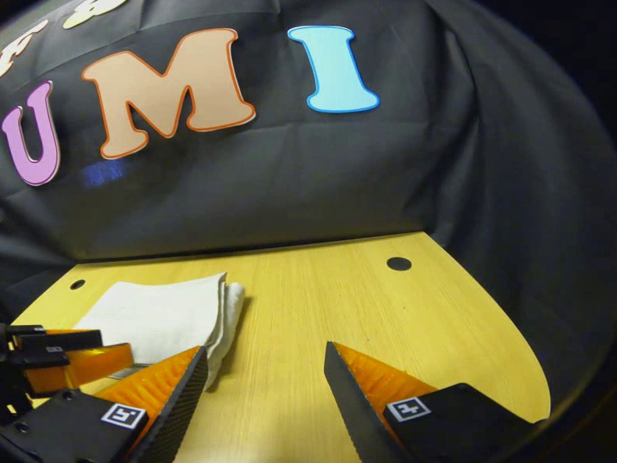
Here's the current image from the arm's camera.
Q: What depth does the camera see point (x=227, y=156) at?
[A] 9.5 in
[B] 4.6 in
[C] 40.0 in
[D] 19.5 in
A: D
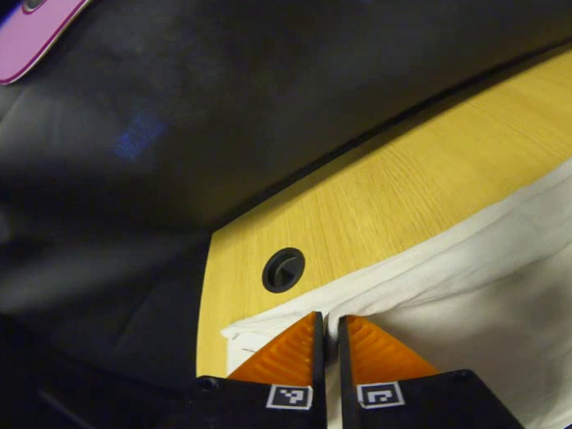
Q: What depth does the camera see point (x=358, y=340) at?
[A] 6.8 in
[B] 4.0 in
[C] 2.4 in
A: B
